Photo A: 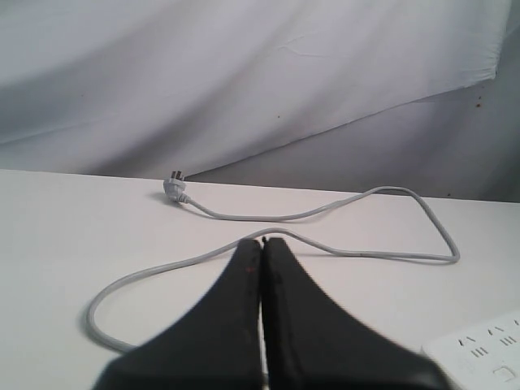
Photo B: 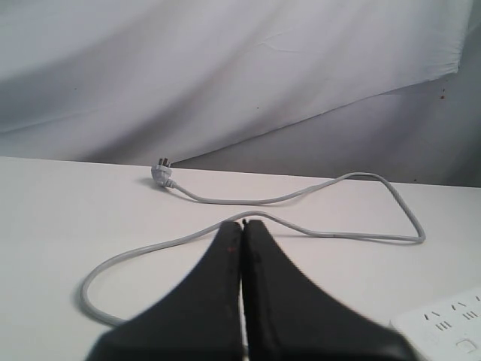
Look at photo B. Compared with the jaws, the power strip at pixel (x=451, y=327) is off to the right.
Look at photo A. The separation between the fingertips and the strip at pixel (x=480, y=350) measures 35.1 cm.
